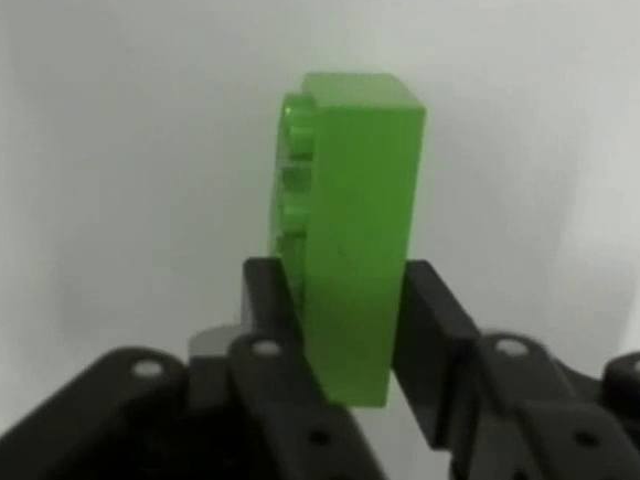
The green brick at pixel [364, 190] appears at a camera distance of 152mm.
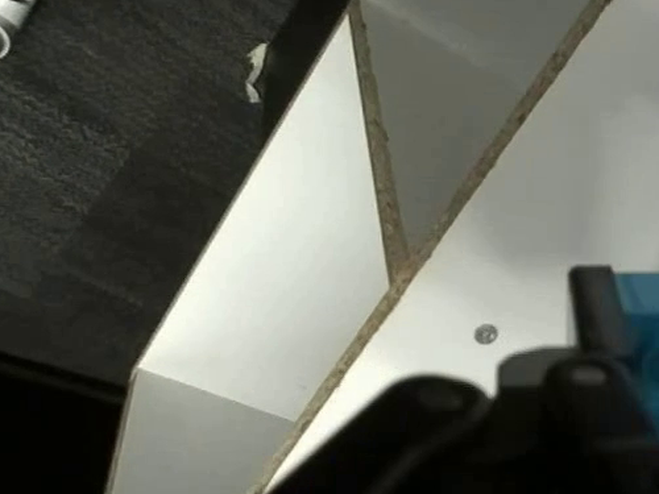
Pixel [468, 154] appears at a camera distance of 407mm.
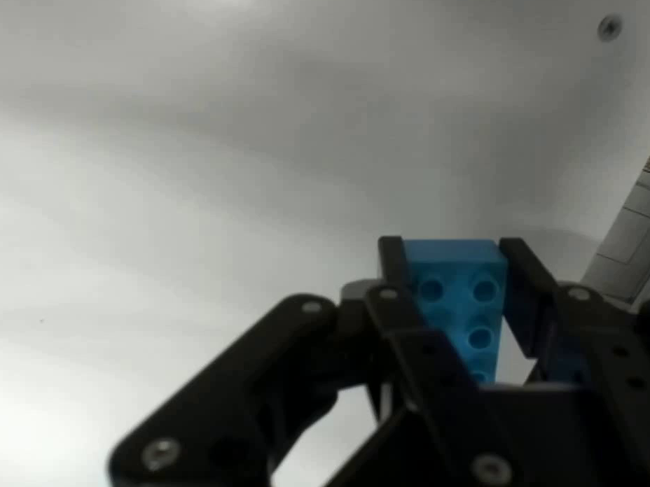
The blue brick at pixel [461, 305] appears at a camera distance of 155mm.
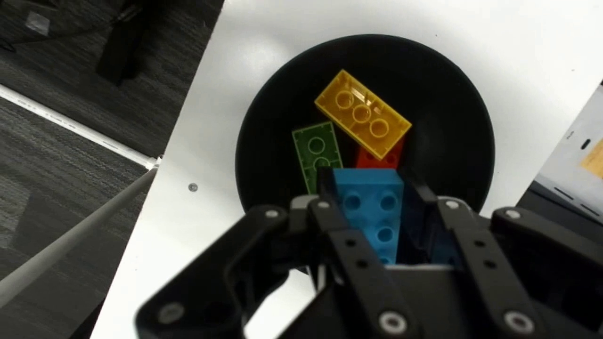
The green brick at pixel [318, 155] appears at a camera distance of 267mm.
